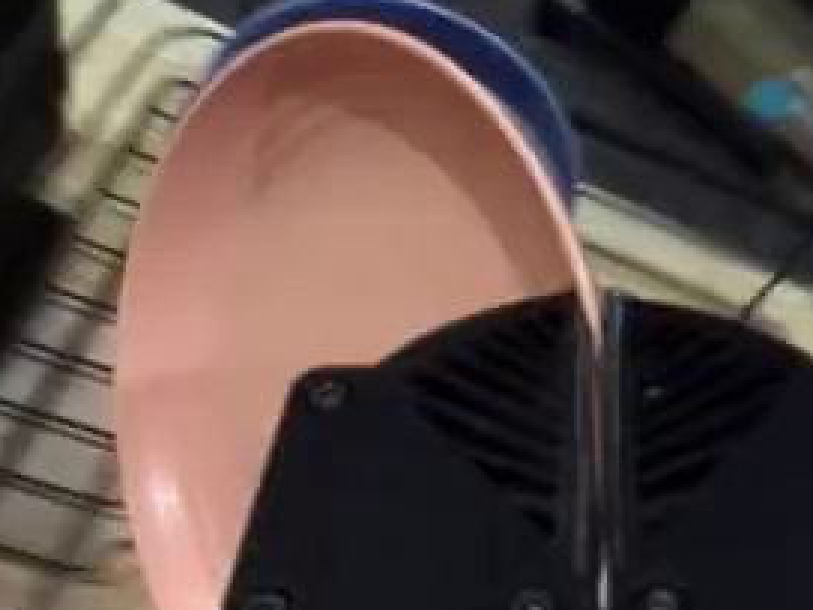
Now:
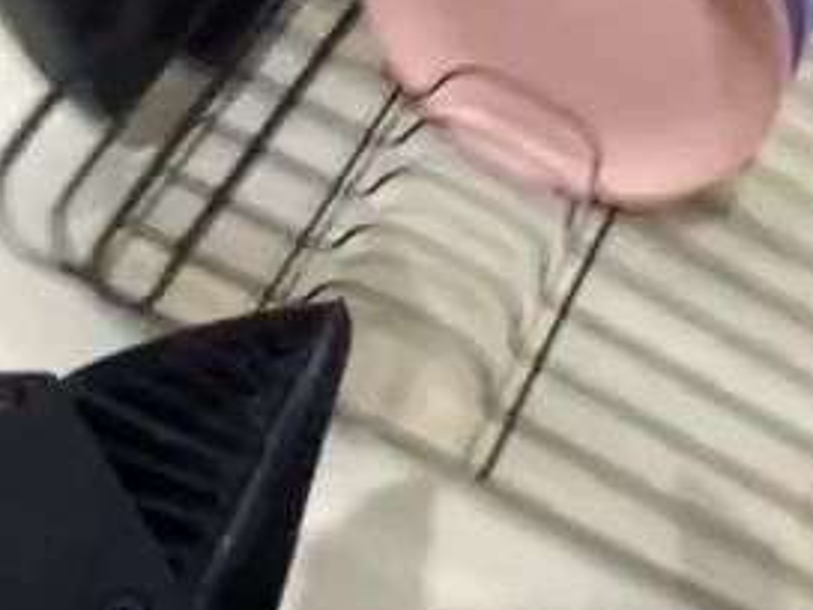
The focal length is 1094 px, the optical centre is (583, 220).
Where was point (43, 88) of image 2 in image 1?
out of view
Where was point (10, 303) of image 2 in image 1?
out of view
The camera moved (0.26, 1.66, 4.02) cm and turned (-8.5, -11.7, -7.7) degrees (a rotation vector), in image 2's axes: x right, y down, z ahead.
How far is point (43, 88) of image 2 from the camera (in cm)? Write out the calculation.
Same point in image 1: out of view, so can't triangulate
Depth by eye ≈ 45.6 cm
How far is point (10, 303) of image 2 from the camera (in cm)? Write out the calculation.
Same point in image 1: out of view, so can't triangulate
Depth by eye ≈ 42.5 cm
